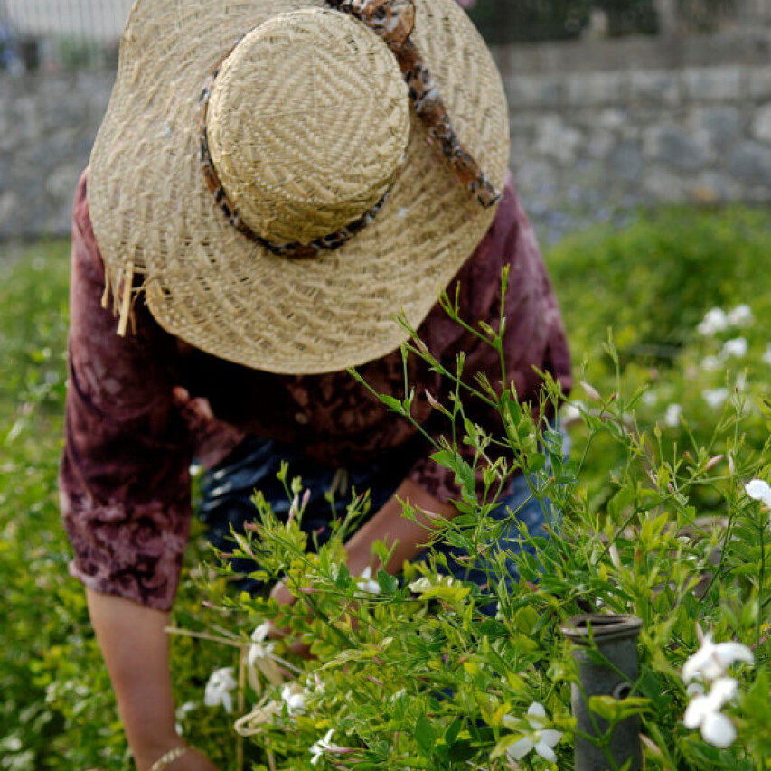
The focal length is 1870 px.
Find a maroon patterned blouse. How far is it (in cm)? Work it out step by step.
Pixel: (296, 410)
Edge pixels: (60, 472), (557, 305)
Apparent span = √((557 - 60)² + (472 - 305)²) = 524 px
Real span ≈ 56.1 cm
Distance = focal length × real span / apparent span = 1870 × 56.1 / 524 = 200.2 cm
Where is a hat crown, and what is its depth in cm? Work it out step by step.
Pixel: (306, 126)
Edge pixels: (282, 243), (329, 9)
Apparent span = √((329 - 282)² + (243 - 9)²) = 239 px
Real span ≈ 21.9 cm
Distance = focal length × real span / apparent span = 1870 × 21.9 / 239 = 171.4 cm
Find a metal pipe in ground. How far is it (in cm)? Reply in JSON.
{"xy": [595, 731], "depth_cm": 136.5}
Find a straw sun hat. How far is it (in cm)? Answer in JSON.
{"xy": [295, 150], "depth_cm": 170.8}
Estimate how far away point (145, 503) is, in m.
2.018
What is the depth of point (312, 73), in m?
1.711
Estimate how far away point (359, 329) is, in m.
1.848
